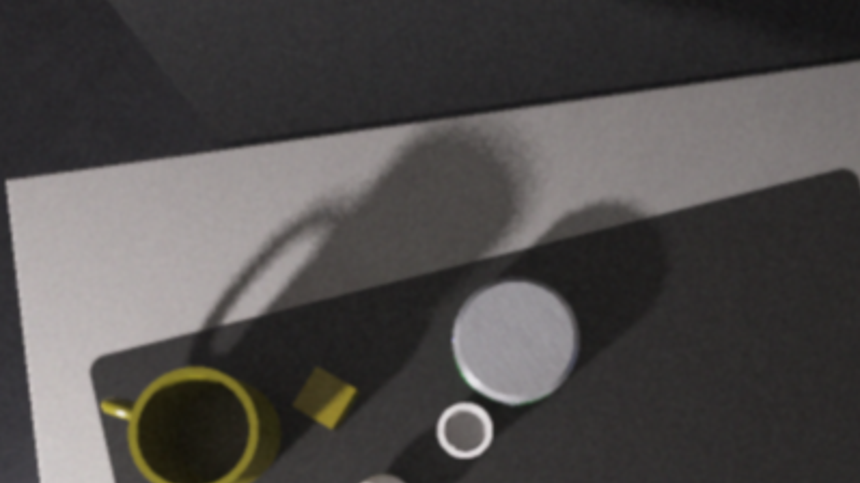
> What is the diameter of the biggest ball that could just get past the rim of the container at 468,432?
roughly 3 cm
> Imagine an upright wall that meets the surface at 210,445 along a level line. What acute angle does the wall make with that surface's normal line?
roughly 0°
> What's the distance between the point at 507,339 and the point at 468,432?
roughly 7 cm
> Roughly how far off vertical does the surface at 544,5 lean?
roughly 0°
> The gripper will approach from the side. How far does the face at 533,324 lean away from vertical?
roughly 90°
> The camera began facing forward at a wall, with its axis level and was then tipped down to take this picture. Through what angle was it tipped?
roughly 79°
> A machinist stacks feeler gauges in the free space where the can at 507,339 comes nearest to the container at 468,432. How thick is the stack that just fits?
roughly 1 cm
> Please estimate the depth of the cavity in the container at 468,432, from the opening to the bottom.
roughly 3 cm
